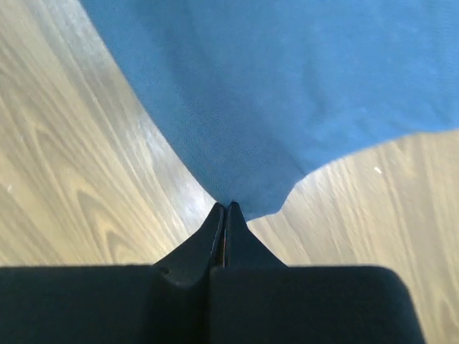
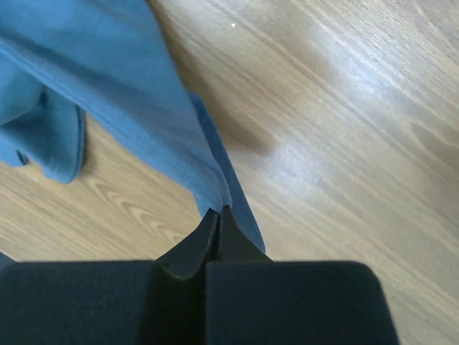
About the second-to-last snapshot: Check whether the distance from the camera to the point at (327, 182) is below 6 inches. No
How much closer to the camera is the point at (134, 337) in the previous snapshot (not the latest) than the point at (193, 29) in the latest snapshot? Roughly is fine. 6 inches
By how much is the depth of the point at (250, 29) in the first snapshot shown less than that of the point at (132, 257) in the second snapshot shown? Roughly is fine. 6 inches
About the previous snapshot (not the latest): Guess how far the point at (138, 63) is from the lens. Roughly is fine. About 7 inches
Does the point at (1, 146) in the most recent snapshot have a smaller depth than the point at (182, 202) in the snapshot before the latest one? No
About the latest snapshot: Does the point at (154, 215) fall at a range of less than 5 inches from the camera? No
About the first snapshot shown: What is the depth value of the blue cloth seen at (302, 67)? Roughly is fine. About 6 inches
